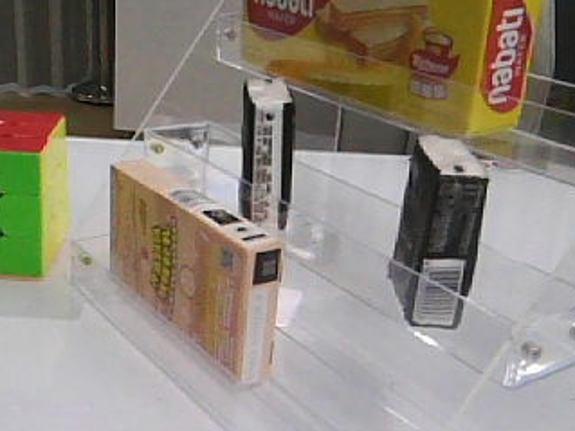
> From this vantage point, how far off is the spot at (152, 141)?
59.1 cm.
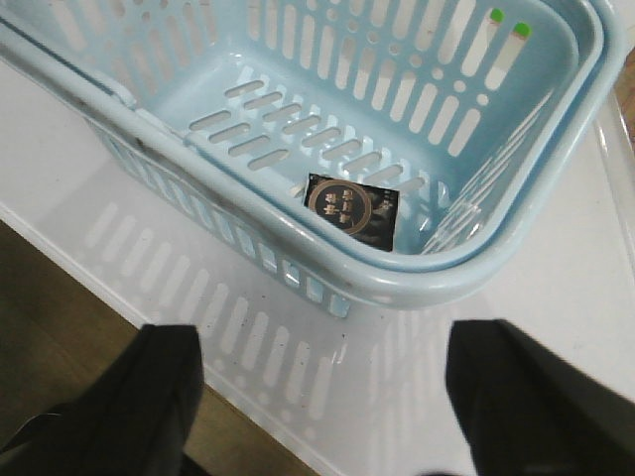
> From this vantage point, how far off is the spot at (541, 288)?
39.2 cm.
